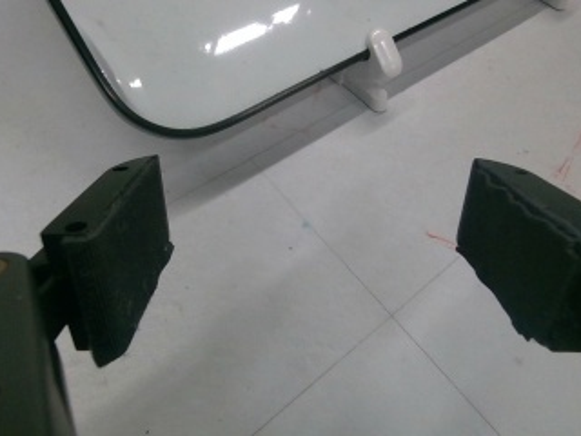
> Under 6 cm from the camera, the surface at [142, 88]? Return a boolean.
False
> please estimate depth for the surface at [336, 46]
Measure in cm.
~17.4 cm.
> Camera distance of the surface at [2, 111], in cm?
~19.0 cm.
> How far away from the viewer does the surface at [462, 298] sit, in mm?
~154 mm.
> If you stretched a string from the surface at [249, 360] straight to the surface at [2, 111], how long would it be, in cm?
~17.0 cm.
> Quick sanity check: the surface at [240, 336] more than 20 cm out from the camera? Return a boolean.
False
